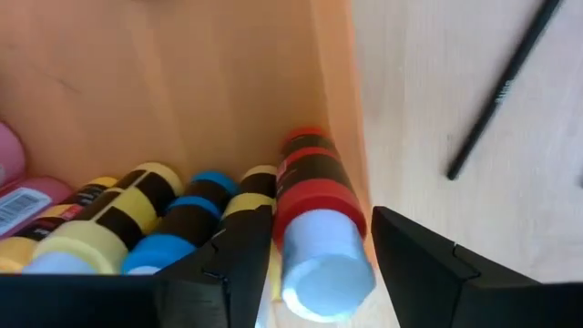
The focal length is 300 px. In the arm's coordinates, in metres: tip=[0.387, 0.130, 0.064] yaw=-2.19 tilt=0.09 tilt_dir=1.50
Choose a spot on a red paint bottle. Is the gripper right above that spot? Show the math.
Red paint bottle: pixel (314, 196)
Going straight down, the gripper lands at: (321, 218)
Offset right in the image ≈ -0.003 m
Offset up in the image ≈ 0.014 m
Image right, in the arm's axes = (cos(yaw), sin(yaw)) = (cos(-2.19), sin(-2.19)) = (-0.580, -0.814)
Image up, in the arm's axes = (-sin(yaw), cos(yaw)) = (0.814, -0.580)
Move = offset right * image right + offset up * image up = -0.003 * (-0.580, -0.814) + 0.014 * (0.814, -0.580) = (0.013, -0.006) m
New position = tip + move = (0.387, 0.130) + (0.013, -0.006) = (0.400, 0.124) m
Distance to move = sqrt(0.013^2 + (-0.006)^2) = 0.014 m
Lined up (within 0.02 m)? 0.014 < 0.02, so yes
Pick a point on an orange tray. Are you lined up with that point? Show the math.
Orange tray: pixel (182, 81)
Going straight down, the gripper lands at: (321, 218)
Offset right in the image ≈ -0.075 m
Offset up in the image ≈ 0.042 m
Image right, in the arm's axes = (cos(yaw), sin(yaw)) = (cos(-2.19), sin(-2.19)) = (-0.580, -0.814)
Image up, in the arm's axes = (-sin(yaw), cos(yaw)) = (0.814, -0.580)
Move = offset right * image right + offset up * image up = -0.075 * (-0.580, -0.814) + 0.042 * (0.814, -0.580) = (0.078, 0.037) m
New position = tip + move = (0.387, 0.130) + (0.078, 0.037) = (0.465, 0.167) m
Distance to move = sqrt(0.078^2 + 0.037^2) = 0.086 m
Lined up (within 0.02 m)? 0.086 >= 0.02, so no
